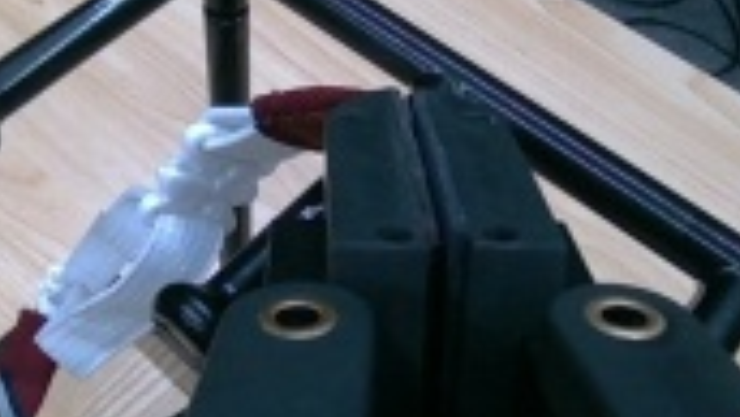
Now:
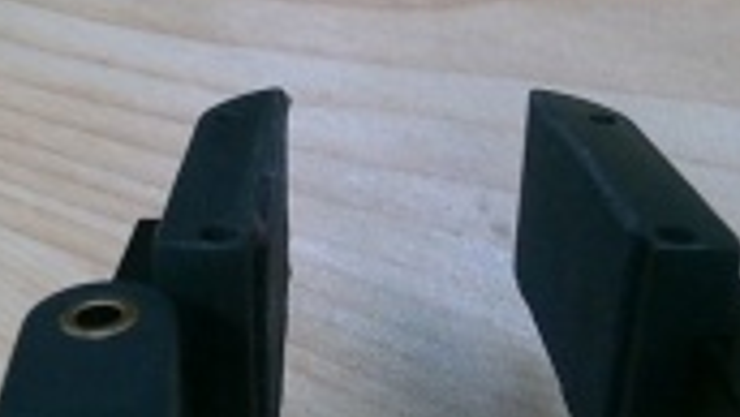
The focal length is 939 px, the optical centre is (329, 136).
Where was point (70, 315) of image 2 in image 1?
on the gripper
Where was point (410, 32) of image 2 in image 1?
out of view
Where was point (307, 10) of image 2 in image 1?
out of view
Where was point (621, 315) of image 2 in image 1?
on the gripper
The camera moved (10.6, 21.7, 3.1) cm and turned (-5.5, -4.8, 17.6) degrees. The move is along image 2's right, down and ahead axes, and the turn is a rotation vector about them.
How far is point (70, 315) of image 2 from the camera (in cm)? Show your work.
In image 1: it moves with the camera, so can't triangulate
Depth ~ 6.9 cm
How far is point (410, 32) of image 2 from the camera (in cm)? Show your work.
In image 1: out of view, so can't triangulate
Depth ~ 15.5 cm
